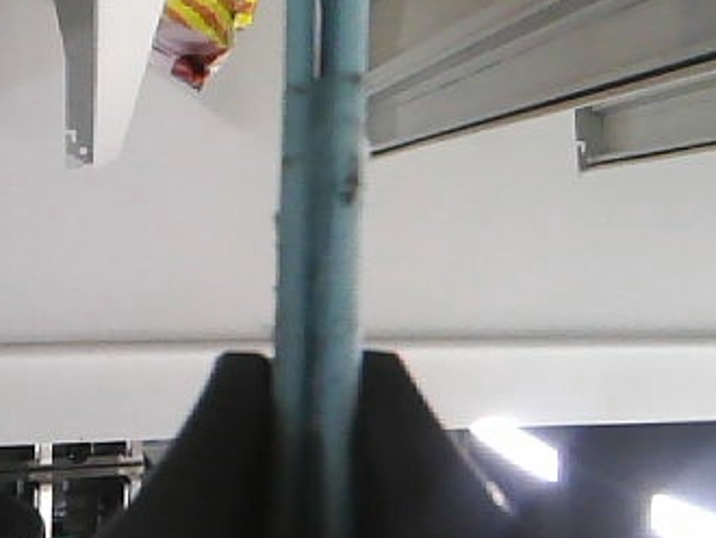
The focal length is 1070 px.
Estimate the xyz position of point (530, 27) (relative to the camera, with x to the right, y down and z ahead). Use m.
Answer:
(0.119, -0.165, 0.720)

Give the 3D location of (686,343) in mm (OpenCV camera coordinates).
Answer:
(418, 93, 1396)

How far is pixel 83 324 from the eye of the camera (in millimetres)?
1186

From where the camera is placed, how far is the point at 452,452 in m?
0.094

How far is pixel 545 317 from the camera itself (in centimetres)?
133.2

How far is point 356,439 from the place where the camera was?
0.097 meters

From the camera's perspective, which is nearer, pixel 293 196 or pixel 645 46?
pixel 293 196

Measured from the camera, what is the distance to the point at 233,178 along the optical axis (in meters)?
1.209

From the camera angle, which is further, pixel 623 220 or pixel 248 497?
pixel 623 220

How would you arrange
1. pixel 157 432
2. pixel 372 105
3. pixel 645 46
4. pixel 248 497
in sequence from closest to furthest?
pixel 248 497, pixel 645 46, pixel 372 105, pixel 157 432

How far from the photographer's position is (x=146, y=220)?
1189mm

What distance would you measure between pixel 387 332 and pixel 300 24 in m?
1.172

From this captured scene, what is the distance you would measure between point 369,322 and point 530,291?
0.202 metres

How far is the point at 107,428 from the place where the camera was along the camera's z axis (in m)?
1.220

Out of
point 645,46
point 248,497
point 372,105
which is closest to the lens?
point 248,497

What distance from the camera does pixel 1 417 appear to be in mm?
1172

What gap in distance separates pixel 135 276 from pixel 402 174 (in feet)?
1.074

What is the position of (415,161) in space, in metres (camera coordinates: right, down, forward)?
(0.069, -0.126, 1.251)

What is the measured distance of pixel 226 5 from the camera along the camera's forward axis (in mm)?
552

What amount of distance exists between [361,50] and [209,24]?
48.8 centimetres

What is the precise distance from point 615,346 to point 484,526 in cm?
132.2

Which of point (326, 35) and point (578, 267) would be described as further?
point (578, 267)

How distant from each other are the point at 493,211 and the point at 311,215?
3.911 feet
